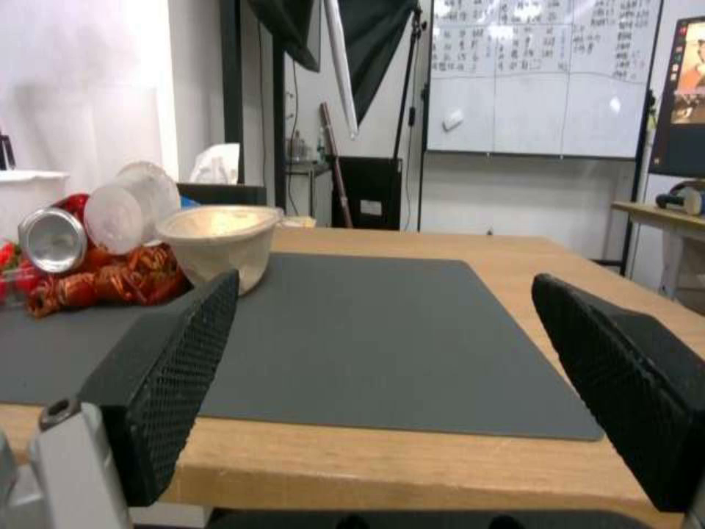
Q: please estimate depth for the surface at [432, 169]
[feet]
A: 9.6
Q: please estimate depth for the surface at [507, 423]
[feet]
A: 0.8
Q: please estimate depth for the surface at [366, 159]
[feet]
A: 9.3
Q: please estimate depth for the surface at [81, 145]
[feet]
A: 2.8
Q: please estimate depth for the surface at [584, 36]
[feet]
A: 7.8
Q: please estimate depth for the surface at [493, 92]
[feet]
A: 8.1
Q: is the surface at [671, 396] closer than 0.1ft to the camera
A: No
